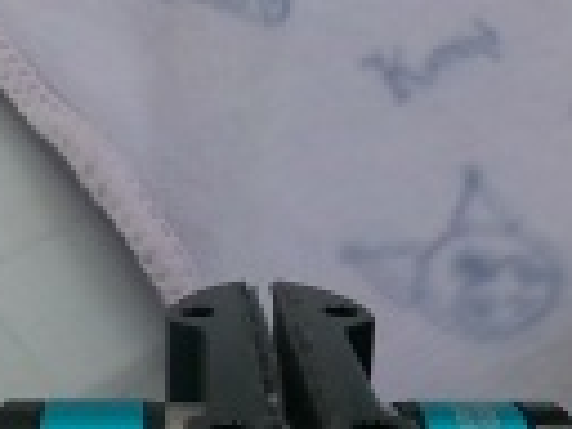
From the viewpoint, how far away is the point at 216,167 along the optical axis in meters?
0.128

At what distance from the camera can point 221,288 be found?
3.90 inches

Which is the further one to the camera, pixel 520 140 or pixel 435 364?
pixel 520 140

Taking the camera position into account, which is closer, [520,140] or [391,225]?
[391,225]

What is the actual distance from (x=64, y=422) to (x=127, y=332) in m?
0.037

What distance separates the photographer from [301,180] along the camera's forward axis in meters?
0.131

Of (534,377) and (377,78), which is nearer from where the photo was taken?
(534,377)

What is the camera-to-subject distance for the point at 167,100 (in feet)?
0.446

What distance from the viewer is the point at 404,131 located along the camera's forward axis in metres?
0.145

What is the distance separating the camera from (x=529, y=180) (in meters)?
0.143

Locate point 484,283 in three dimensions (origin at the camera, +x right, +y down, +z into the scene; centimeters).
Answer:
(2.4, 0.9, 12.4)

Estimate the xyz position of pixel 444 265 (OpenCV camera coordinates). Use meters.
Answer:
(0.019, 0.007, 0.124)

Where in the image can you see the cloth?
(560, 55)

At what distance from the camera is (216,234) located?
11.8 centimetres

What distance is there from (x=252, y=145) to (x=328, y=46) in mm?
31

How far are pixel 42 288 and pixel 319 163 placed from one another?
4.1 centimetres

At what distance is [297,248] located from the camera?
4.75 inches

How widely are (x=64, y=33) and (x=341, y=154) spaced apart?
0.044 meters
